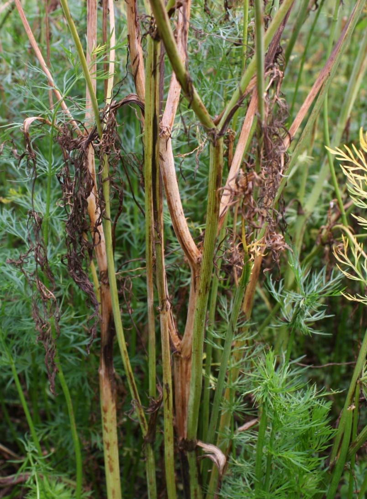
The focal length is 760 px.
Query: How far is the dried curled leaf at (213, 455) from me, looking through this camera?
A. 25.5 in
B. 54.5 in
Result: A
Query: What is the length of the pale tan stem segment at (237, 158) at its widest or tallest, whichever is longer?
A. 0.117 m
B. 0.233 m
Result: A
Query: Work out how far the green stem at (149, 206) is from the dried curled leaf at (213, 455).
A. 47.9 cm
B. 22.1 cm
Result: B
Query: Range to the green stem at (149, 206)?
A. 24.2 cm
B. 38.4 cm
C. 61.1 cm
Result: C
